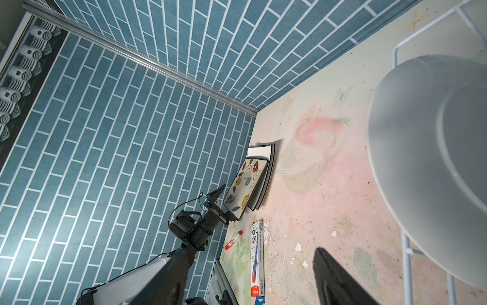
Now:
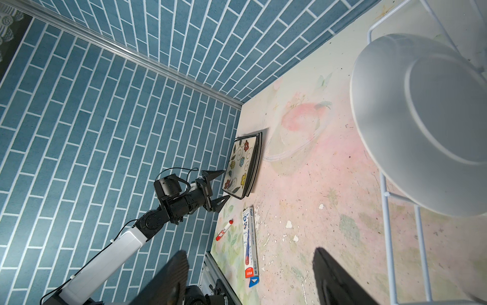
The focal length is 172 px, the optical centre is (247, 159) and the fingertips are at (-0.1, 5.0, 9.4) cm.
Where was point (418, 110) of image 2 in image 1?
[449, 148]
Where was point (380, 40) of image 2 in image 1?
[408, 63]
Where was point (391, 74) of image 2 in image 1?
[419, 107]
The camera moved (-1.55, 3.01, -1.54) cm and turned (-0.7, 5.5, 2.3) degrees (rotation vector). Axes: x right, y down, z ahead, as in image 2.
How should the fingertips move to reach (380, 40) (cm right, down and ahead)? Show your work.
In image 1: (408, 63)
Lens distortion: small, but non-square pixels can throw off triangulation
Depth: about 17.6 cm
Right of the camera: about 13.6 cm
Down from the camera: about -11.5 cm
Offset = (right, down, depth) - fingertips = (13.6, -11.5, 17.6) - (-0.1, 5.0, 9.4) = (13.7, -16.5, 8.2) cm
Is that point where the fingertips would close? no
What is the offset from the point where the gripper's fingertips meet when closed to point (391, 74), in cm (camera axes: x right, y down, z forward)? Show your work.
In image 1: (419, 107)
Lens distortion: small, but non-square pixels can throw off triangulation
Depth: about 15.6 cm
Right of the camera: about 13.1 cm
Down from the camera: about -7.2 cm
Offset = (right, down, depth) - fingertips = (13.1, -7.2, 15.6) - (-0.1, 5.0, 9.4) = (13.2, -12.2, 6.2) cm
Is that point where the fingertips would close? no
